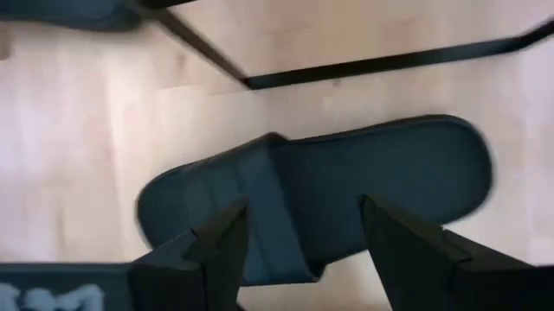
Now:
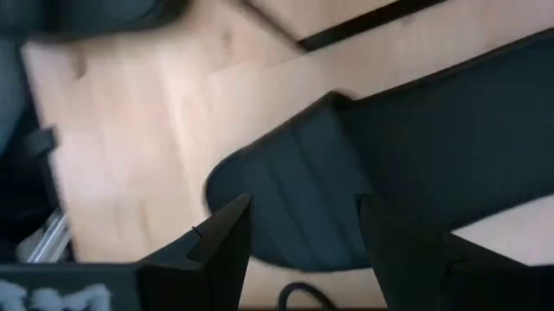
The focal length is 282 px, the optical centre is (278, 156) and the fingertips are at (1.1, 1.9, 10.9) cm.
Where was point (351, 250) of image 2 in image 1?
[270, 267]
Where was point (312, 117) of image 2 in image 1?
[249, 152]
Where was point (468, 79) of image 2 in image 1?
[375, 140]
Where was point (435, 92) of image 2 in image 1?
[352, 146]
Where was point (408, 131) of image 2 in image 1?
[326, 173]
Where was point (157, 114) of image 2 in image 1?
[93, 115]
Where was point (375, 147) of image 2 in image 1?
[298, 182]
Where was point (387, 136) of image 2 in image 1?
[309, 175]
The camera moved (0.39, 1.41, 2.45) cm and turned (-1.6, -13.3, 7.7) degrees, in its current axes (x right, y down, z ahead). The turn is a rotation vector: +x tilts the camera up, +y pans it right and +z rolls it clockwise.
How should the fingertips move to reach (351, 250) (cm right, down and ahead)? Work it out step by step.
In image 1: (270, 267)
Lens distortion: small
Corrected for the turn = (270, 267) rotated by (1.6, 13.3, -7.7) degrees = (351, 256)
Disparity in y = 256 − 250 = 6 px, too small to triangulate
Depth ≈ 14.9 cm
Right of the camera = (x − centre x) × depth ÷ focal length = (351 − 278) × 14.9 ÷ 282 = 3.9 cm
Down from the camera = (y − centre y) × depth ÷ focal length = (250 − 156) × 14.9 ÷ 282 = 5.0 cm
From the fingertips = (right, down, depth) − fingertips = (3.9, 5.0, 14.9) − (1.1, 1.9, 10.9) = (2.8, 3.1, 4.0) cm
Between the fingers? no
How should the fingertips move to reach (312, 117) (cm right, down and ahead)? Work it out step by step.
In image 1: (249, 152)
Lens distortion: small
Corrected for the turn = (249, 152) rotated by (1.6, 13.3, -7.7) degrees = (314, 144)
Disparity in y = 144 − 117 = 27 px
Pixels from centre = 144 − 156 = -12 px
Depth = (focal length × move down − pixels from centre × move ahead) ÷ disparity = (282 × 1.41 − (-12) × 2.45) ÷ 27 = (397.62 − (-29.4)) ÷ 27 = 427.02 ÷ 27 = 15.8 cm
Right of the camera = (x − centre x) × depth ÷ focal length = (312 − 278) × 15.8 ÷ 282 = 1.9 cm
Down from the camera = (y − centre y) × depth ÷ focal length = (117 − 156) × 15.8 ÷ 282 = -2.2 cm
From the fingertips = (right, down, depth) − fingertips = (1.9, -2.2, 15.8) − (1.1, 1.9, 10.9) = (0.8, -4.1, 4.9) cm
Between the fingers? no
